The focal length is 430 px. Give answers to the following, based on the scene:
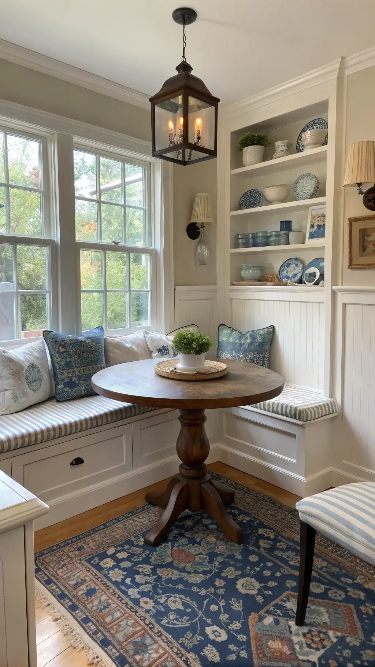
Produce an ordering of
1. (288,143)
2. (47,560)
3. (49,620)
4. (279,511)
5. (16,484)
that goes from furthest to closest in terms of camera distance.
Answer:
(288,143), (279,511), (47,560), (49,620), (16,484)

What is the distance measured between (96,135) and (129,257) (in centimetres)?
85

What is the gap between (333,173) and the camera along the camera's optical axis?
8.87 feet

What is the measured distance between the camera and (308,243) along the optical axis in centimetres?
297

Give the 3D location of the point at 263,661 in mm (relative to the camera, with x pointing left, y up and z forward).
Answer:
(-259, -1118, 1460)

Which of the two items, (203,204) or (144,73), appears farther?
(203,204)

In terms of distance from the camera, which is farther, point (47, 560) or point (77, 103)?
point (77, 103)

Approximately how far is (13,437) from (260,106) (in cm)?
279

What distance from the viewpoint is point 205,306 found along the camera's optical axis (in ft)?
11.7

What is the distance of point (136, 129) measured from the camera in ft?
10.3

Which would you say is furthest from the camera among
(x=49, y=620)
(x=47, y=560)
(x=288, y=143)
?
(x=288, y=143)

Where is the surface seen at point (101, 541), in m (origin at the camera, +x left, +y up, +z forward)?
(0.43, -1.04, 2.14)

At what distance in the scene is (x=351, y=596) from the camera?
1.77 metres

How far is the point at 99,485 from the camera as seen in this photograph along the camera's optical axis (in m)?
2.46

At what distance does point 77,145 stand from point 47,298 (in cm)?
105

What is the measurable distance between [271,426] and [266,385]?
2.75 feet

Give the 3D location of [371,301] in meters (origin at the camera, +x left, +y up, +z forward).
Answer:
(-1.11, 0.19, 2.57)

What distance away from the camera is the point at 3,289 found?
257 centimetres

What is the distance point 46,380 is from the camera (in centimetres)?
255

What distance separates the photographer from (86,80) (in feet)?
9.12

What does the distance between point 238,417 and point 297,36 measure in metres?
2.35

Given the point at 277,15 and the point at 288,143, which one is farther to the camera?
the point at 288,143

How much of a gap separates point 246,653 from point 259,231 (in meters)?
2.87
